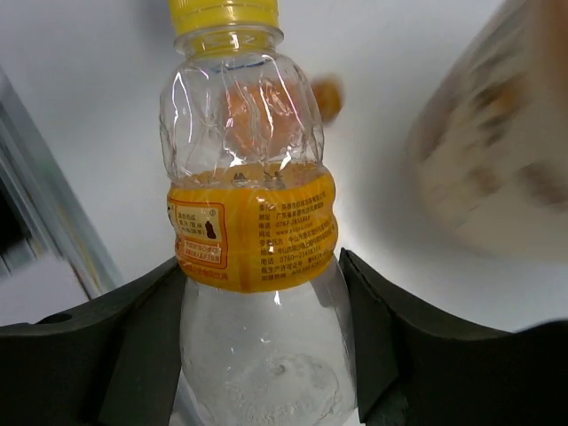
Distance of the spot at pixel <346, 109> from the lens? around 39 centimeters
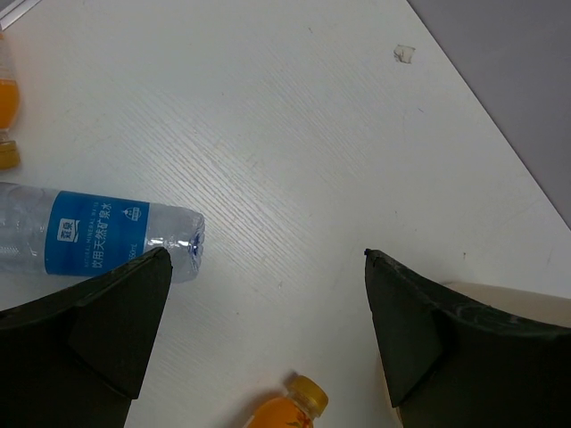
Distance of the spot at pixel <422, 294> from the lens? around 9 centimeters
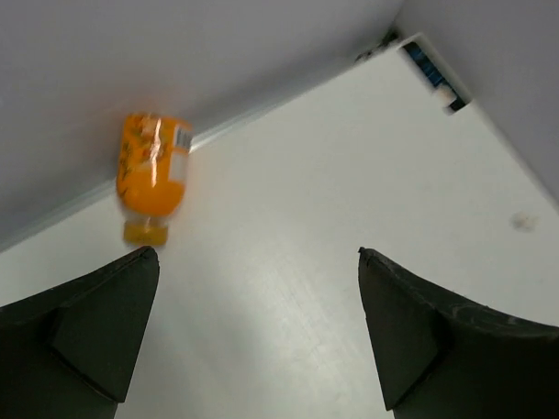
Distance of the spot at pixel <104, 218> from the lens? around 36 centimeters
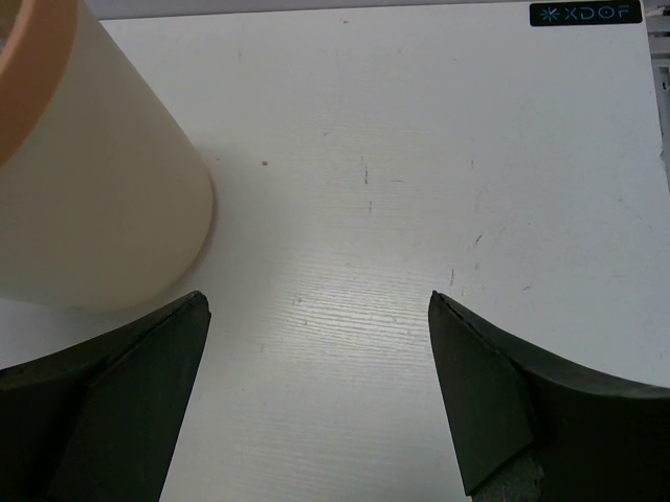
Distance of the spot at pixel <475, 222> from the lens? around 39 centimeters
